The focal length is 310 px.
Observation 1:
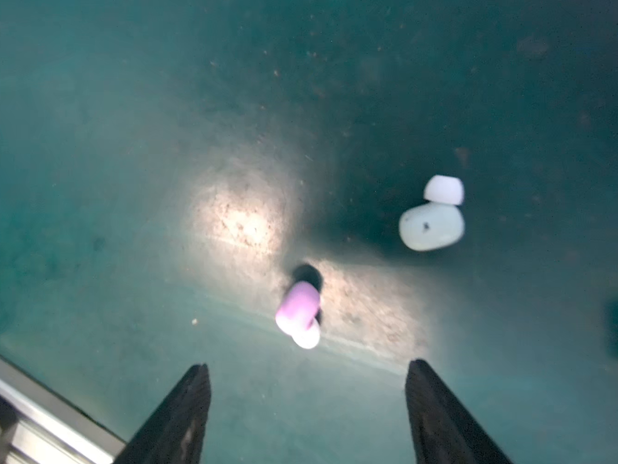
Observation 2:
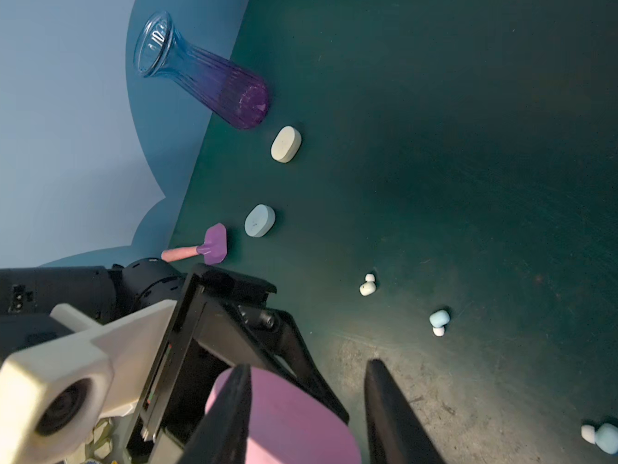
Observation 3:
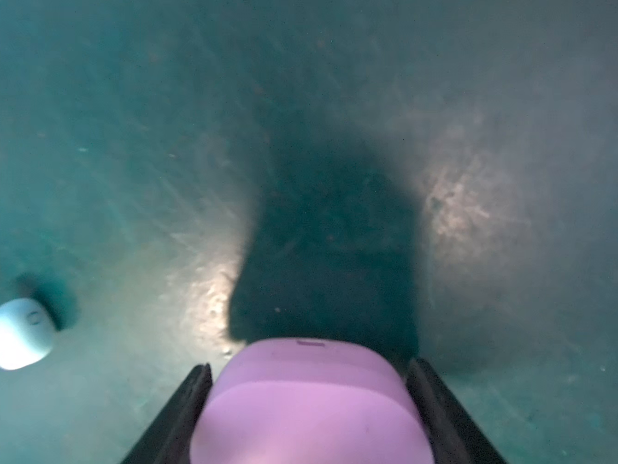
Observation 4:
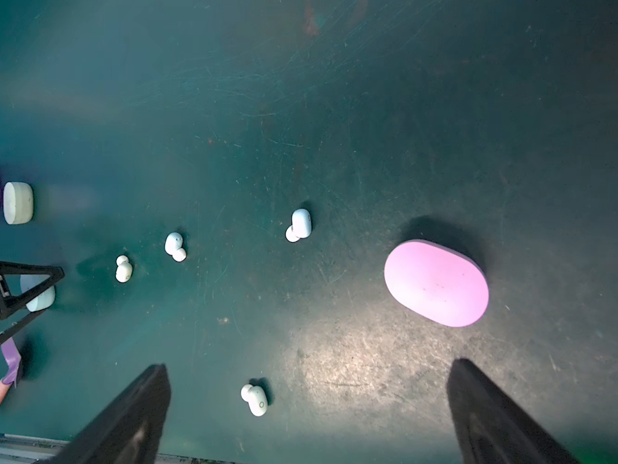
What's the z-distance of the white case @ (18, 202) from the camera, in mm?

Approximately 440 mm.

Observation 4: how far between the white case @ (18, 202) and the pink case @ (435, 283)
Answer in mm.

Approximately 569 mm.

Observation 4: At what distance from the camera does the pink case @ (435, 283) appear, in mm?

Approximately 188 mm.

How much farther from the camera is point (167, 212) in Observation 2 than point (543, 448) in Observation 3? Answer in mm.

620 mm.

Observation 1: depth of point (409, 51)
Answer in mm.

Approximately 109 mm.

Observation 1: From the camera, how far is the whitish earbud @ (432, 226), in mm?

Approximately 115 mm.

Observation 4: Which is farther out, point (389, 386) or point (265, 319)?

Point (265, 319).

